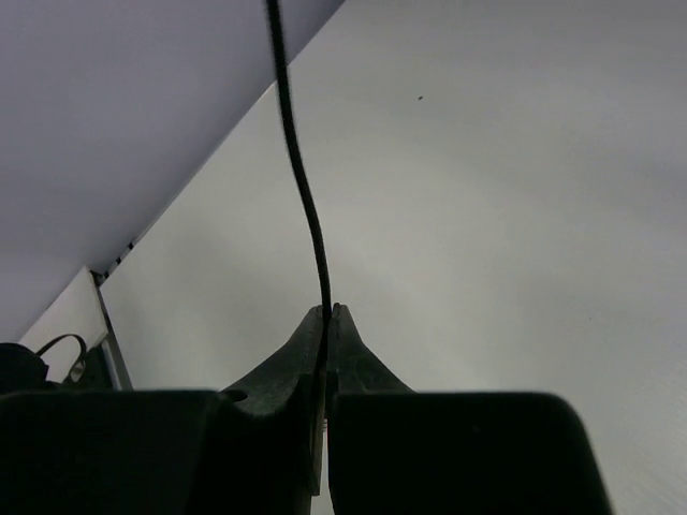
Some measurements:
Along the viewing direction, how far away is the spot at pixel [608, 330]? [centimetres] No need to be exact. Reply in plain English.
Its depth is about 25 cm.

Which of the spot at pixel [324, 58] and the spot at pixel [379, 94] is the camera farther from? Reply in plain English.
The spot at pixel [324, 58] is the farther one.

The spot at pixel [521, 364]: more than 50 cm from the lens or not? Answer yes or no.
no

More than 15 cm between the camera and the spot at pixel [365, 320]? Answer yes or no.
yes

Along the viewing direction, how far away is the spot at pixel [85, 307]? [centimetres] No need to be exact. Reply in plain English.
Its depth is about 60 cm.

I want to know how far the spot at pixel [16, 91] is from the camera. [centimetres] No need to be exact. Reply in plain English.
The spot at pixel [16, 91] sits about 53 cm away.

